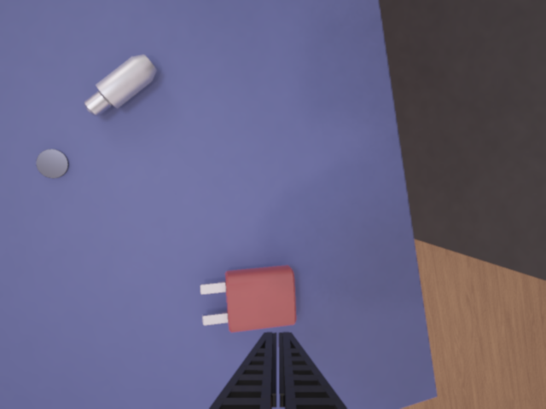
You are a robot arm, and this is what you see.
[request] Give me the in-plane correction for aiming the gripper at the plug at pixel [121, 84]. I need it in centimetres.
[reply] 10cm left and 10cm up.
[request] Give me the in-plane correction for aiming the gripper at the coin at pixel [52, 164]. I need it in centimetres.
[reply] 14cm left and 5cm up.
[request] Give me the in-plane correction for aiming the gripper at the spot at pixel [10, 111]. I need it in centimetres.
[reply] 17cm left and 9cm up.
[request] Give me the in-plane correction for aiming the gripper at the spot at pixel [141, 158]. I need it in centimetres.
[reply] 9cm left and 6cm up.
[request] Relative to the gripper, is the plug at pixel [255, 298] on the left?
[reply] Yes.
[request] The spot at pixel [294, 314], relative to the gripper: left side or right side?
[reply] Right.
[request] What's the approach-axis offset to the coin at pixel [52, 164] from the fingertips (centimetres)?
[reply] 11cm.
